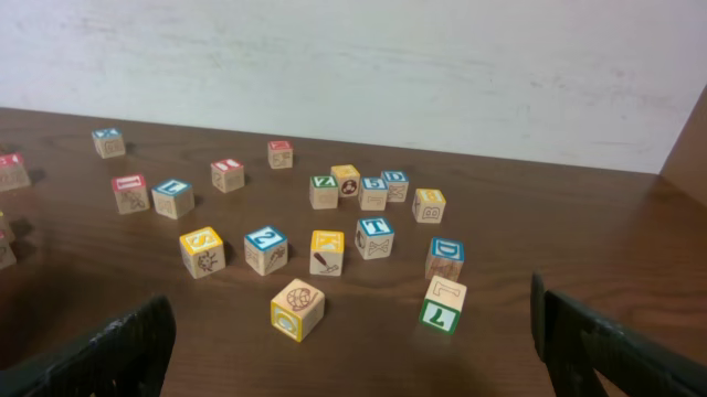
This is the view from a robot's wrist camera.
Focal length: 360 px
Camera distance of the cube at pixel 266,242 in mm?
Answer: approx. 325mm
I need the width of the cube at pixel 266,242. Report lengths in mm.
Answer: approx. 41mm
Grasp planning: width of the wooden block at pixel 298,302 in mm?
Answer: approx. 38mm
